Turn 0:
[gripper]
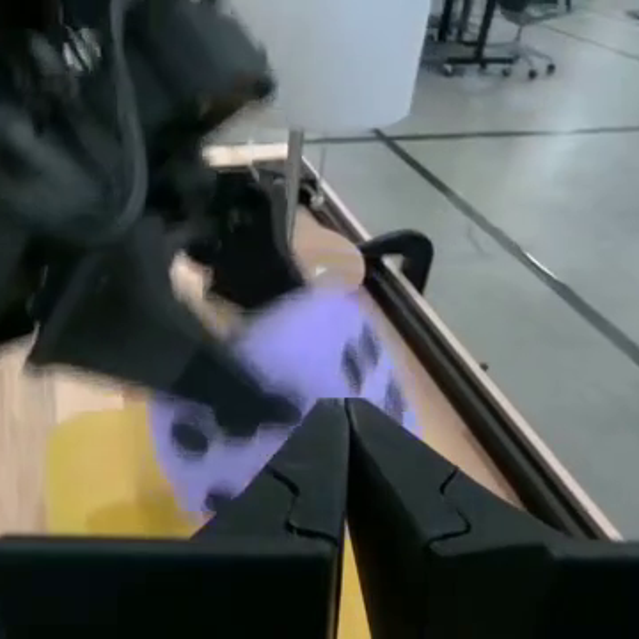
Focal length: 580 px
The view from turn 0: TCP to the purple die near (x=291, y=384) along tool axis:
3 inches
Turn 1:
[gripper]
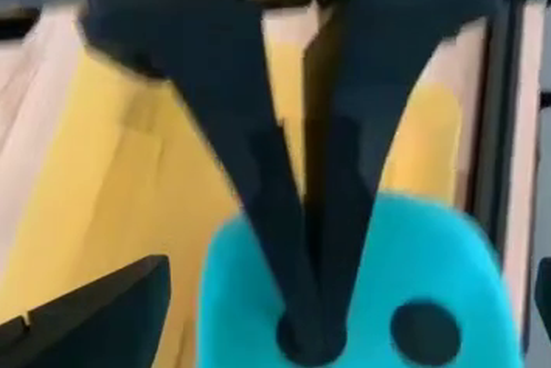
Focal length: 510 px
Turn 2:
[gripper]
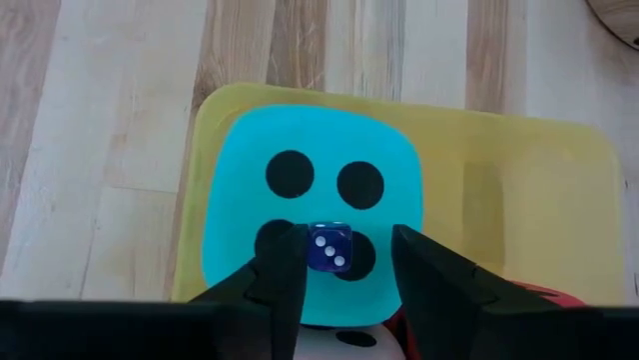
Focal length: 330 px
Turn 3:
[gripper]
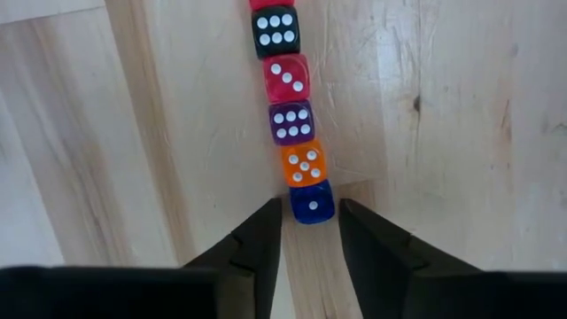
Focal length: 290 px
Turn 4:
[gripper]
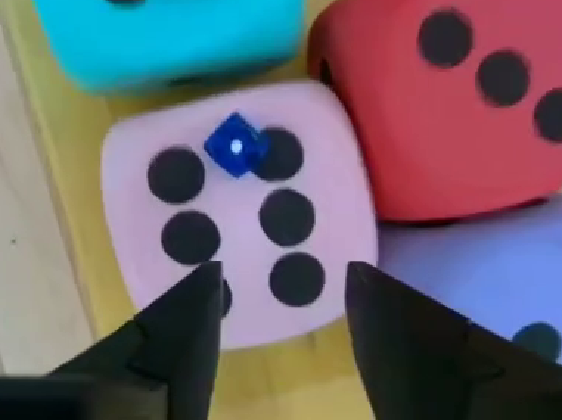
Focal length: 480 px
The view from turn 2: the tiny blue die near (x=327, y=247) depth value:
4 inches
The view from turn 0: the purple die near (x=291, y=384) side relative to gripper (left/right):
left
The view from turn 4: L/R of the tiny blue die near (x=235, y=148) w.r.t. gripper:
left
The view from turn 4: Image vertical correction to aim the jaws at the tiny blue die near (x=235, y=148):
up
